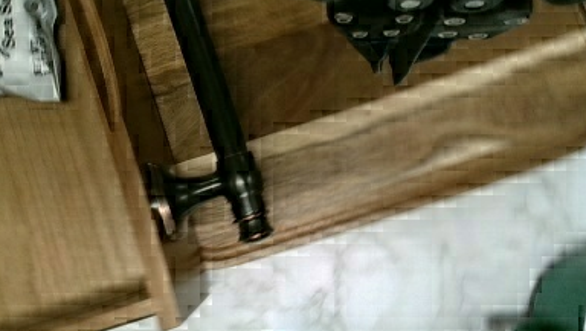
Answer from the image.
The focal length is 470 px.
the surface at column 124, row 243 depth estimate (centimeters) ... 34.8
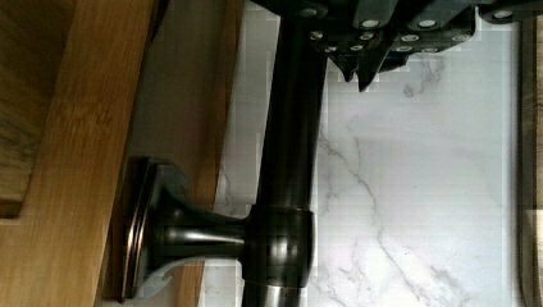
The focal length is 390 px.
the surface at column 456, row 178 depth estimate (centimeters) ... 23.0
